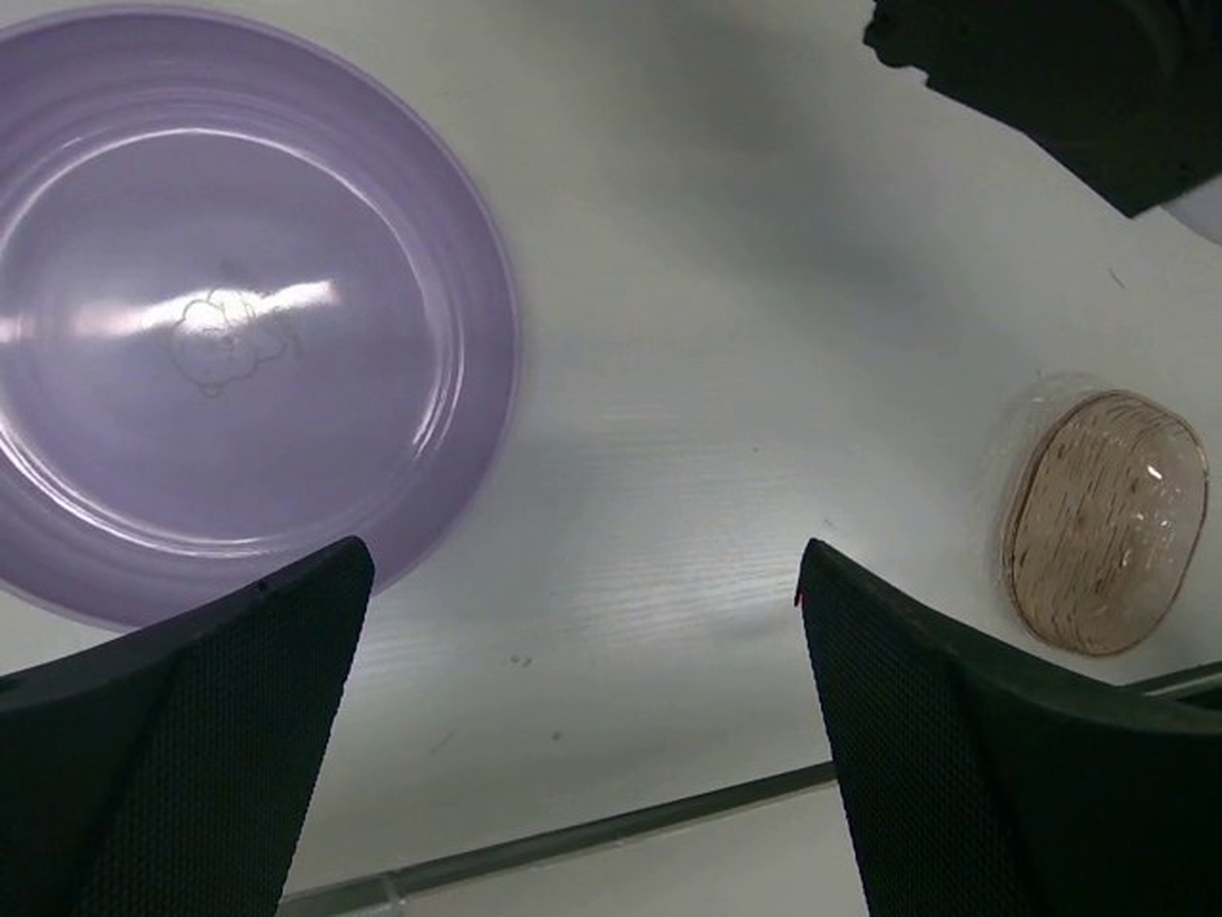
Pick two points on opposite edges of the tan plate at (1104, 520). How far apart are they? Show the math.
Real size ≈ 14.7 cm
Edges: (1064, 645), (1146, 399)
Size in the image = sqrt((1146 - 1064)^2 + (645 - 399)^2) = 259 px
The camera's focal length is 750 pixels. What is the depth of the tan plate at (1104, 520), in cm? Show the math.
Distance = focal length * real size / size in the image = 750 * 14.7 / 259 = 42.6 cm
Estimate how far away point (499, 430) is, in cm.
28.5
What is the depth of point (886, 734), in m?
0.10
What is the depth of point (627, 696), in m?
0.34
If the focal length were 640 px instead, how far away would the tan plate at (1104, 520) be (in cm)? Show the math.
Distance = focal length * real size / size in the image = 640 * 14.7 / 259 = 36.3 cm
